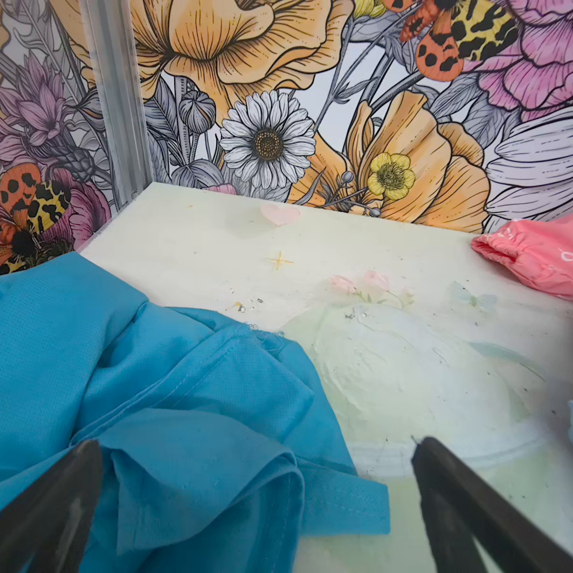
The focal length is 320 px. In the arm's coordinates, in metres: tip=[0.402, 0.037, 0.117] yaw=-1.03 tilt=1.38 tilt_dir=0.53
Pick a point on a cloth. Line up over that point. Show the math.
Cloth: pixel (46, 361)
Going straight down, the gripper lands at: (247, 540)
Gap right in the image ≈ -0.111 m
Gap up in the image ≈ 0.070 m
Image right, in the arm's axes = (cos(yaw), sin(yaw)) = (cos(-1.03), sin(-1.03)) = (0.515, -0.857)
Image up, in the arm's axes = (-sin(yaw), cos(yaw)) = (0.857, 0.515)
Move = gap right × image right + gap up × image up = -0.111 × (0.515, -0.857) + 0.070 × (0.857, 0.515) = (0.003, 0.131) m
Target = tip + move = (0.402, 0.037) + (0.003, 0.131) = (0.405, 0.168) m
Length of the move = √(0.003² + 0.131²) = 0.131 m
Already lined up (within 0.02 m)? 0.131 ≥ 0.02, so no
